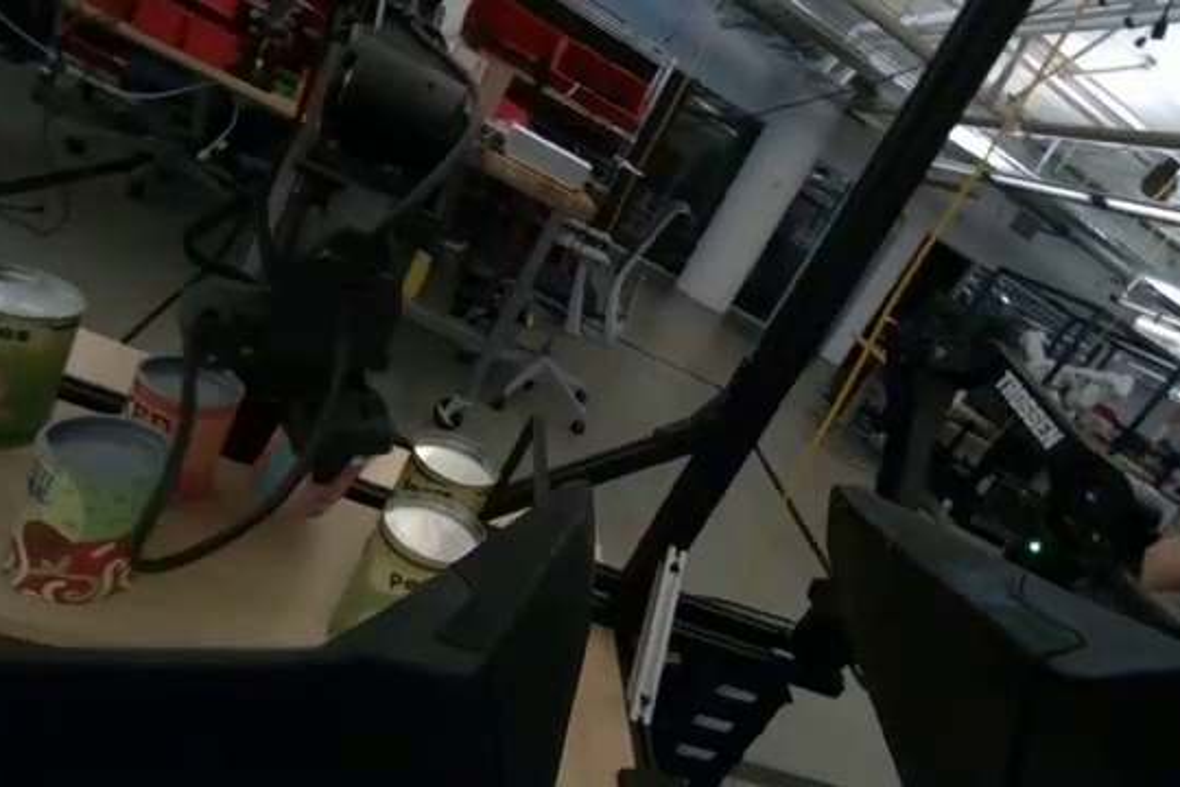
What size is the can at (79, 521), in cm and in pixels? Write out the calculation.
Physical size ≈ 10.4 cm
Edges: (55, 602), (111, 416)
Apparent size = √((111 - 55)² + (602 - 416)²) = 194 px
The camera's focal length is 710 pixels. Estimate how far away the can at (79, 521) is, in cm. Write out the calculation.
Distance = focal length · physical size / apparent size = 710 · 10.4 / 194 = 38.1 cm
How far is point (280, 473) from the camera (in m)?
0.55
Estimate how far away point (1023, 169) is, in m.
5.10
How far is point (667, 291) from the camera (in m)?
5.66
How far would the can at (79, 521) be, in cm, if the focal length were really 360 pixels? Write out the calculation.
Distance = focal length · physical size / apparent size = 360 · 10.4 / 194 = 19.3 cm
